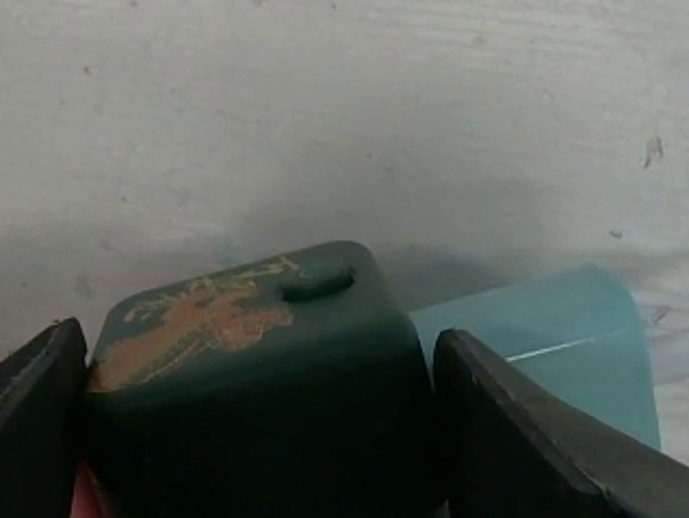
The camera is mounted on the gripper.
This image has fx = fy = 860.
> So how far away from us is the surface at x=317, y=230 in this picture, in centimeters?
Approximately 21.1 cm.
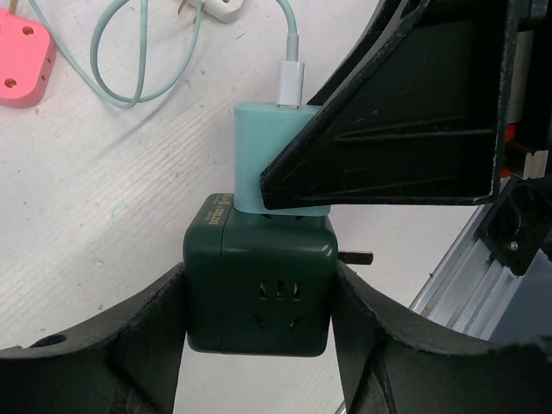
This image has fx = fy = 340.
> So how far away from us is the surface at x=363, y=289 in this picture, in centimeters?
Approximately 10.7 cm.
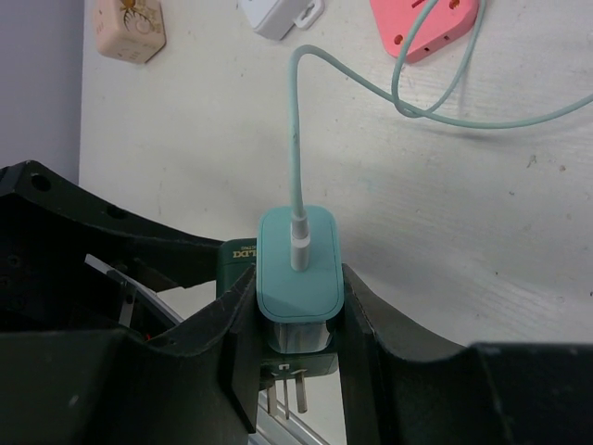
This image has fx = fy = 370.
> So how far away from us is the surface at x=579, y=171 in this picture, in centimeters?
Approximately 18.9 cm.
